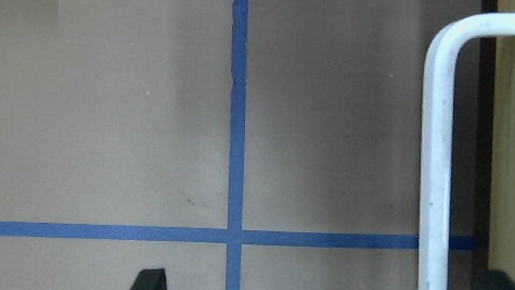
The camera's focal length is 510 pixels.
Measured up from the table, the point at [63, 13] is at 0 centimetres.
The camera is 34 centimetres above the table.
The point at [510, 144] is 16 centimetres above the table.
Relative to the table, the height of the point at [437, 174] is 16 centimetres.
